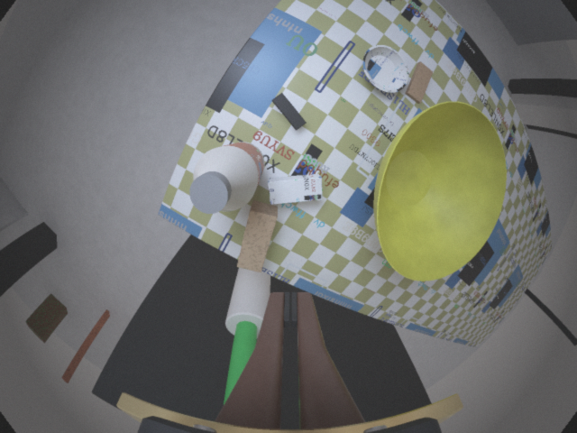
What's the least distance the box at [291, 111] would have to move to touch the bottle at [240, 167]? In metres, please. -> about 0.056m
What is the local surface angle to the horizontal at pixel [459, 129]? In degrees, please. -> about 60°
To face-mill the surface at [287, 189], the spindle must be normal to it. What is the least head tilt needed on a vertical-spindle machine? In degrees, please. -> about 0°
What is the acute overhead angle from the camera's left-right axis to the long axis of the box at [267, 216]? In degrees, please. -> about 73°
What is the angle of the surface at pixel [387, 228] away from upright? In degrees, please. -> about 32°
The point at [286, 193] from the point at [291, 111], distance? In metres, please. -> about 0.112m
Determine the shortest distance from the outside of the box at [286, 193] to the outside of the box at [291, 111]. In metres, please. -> about 0.065m
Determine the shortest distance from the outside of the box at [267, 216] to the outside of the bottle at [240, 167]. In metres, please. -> about 0.025m
